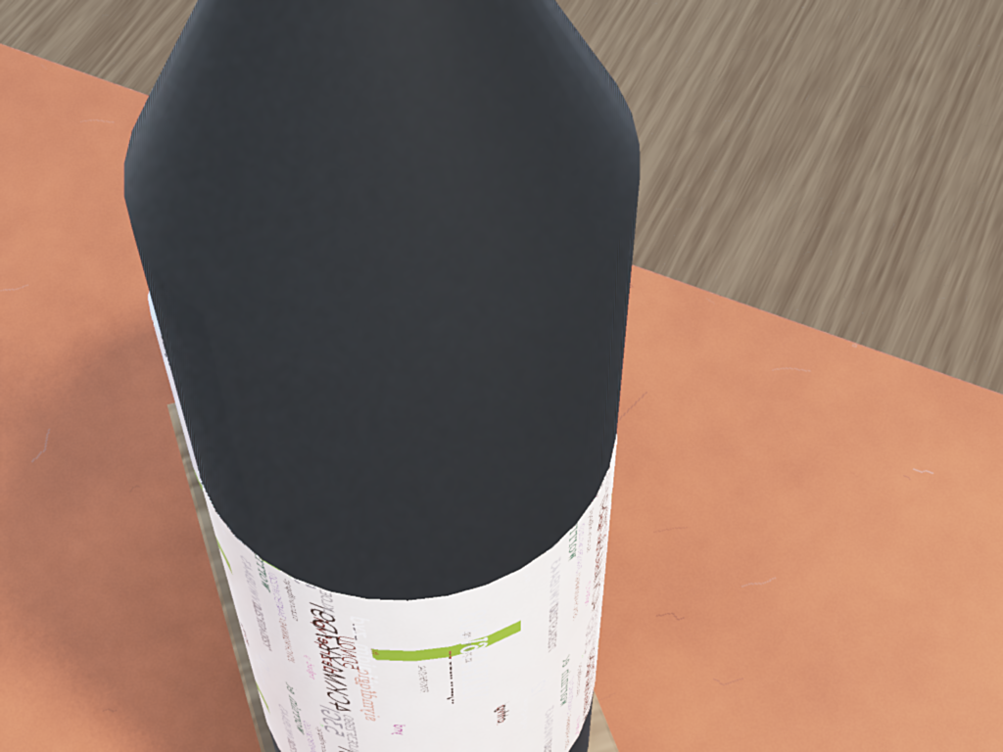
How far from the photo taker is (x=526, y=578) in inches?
13.12

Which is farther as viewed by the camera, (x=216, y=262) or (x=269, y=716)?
(x=269, y=716)

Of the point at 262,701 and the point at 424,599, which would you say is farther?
the point at 262,701

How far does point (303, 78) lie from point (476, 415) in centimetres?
6.6

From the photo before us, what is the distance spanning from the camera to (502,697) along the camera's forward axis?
370 mm

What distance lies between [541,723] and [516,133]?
0.183m

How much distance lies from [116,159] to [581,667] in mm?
379

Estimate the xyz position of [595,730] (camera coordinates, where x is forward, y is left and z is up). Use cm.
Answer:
(47.5, -2.6, -10.0)

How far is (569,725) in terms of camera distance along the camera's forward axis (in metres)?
0.416

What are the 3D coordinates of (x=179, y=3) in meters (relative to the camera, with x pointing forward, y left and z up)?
(2.108, 0.402, 0.465)

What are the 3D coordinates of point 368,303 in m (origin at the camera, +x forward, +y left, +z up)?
(0.258, 0.020, 0.011)

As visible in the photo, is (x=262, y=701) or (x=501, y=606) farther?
(x=262, y=701)

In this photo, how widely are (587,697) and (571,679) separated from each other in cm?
3.2

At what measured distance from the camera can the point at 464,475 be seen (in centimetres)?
29.3

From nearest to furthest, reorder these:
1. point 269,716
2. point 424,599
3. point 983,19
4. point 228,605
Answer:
point 424,599 → point 269,716 → point 228,605 → point 983,19

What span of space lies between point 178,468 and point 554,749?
23.5 centimetres

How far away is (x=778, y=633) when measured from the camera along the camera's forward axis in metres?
0.564

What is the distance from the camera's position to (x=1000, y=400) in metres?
0.620

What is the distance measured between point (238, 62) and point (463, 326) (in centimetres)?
5.2

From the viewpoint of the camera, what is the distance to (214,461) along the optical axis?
313 mm

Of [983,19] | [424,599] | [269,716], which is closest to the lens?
[424,599]

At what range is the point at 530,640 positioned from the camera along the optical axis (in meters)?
0.356

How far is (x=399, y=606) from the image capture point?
32.7cm
